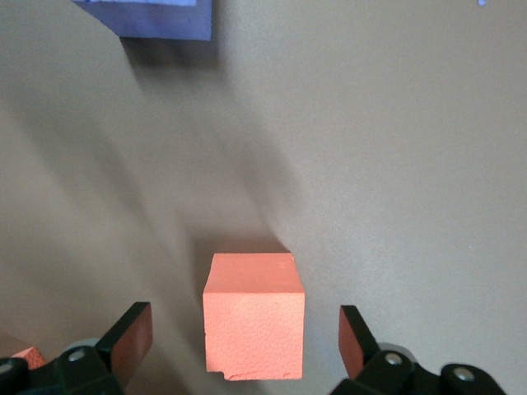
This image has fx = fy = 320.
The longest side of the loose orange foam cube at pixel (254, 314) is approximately 8.2 centimetres.
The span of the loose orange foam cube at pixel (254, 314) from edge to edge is 5.9 centimetres.
